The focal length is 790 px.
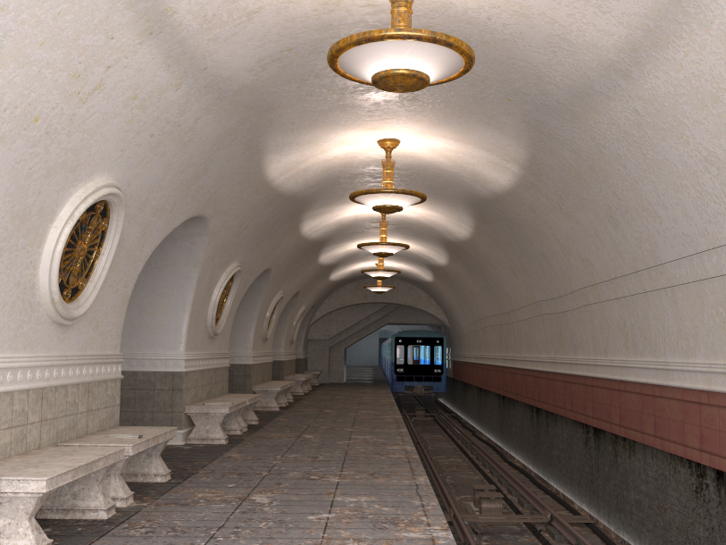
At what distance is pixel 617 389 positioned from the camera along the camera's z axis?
9703mm

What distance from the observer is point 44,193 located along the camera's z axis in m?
5.60

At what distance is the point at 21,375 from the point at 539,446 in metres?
10.8

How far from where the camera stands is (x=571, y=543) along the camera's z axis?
9.52 meters

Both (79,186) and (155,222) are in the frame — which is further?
(155,222)

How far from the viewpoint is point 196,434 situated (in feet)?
35.3

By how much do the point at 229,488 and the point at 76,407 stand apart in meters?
1.56

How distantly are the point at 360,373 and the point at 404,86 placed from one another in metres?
39.0

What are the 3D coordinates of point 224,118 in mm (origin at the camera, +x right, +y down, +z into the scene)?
(-1304, -1452, 7545)

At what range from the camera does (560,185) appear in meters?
9.20

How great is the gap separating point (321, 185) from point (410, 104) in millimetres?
3618

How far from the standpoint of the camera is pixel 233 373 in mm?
16693

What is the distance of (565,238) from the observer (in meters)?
10.4

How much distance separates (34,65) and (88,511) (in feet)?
10.7

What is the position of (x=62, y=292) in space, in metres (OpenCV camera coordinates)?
(-2.54, 0.17, 6.79)

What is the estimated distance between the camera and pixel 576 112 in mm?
7264

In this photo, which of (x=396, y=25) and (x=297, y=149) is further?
(x=297, y=149)

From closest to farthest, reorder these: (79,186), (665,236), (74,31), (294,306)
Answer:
1. (74,31)
2. (79,186)
3. (665,236)
4. (294,306)

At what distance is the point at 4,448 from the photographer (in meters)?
5.54

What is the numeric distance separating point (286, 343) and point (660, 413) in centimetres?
1579

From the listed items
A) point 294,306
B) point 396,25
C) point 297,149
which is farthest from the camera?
point 294,306

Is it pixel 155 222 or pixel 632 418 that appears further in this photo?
pixel 632 418

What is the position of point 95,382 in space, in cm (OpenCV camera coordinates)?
(-246, 102, 735)
